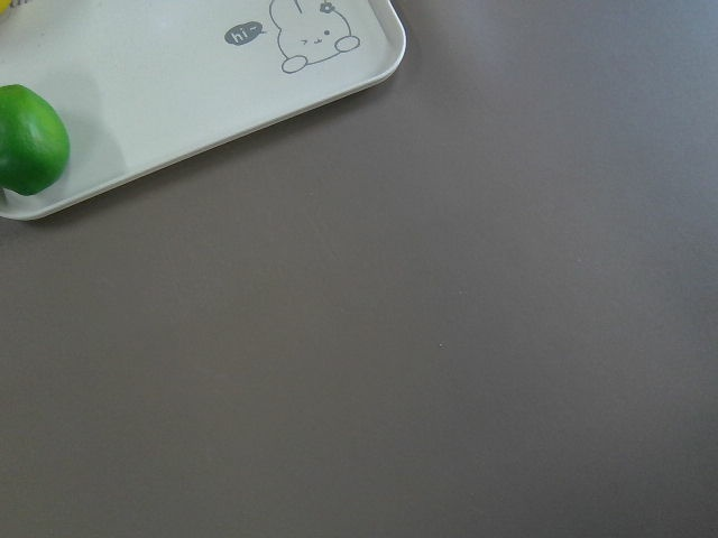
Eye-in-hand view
### Tell me the distance between the camera and the surface at 276,327. A rough figure will do.
333 mm

### Depth reading at the surface at 527,52? A rough figure will do.
376 mm

### Need depth of the surface at 381,215 from the camera. A rough figure will do.
350 mm

### How far is the surface at 276,327 from the surface at 659,241? A rough figure will do.
261 mm

### does the camera sit more than 500 mm from the surface at 22,515
(Y/N)
N

### what is distance of the surface at 659,241 to the camera
A rough figure will do.
350 mm

### What's the camera depth reading for the surface at 28,45? A rough figure will do.
369 mm

### Where along the depth axis is the surface at 521,393, counting from the camera? A rough figure will do.
328 mm

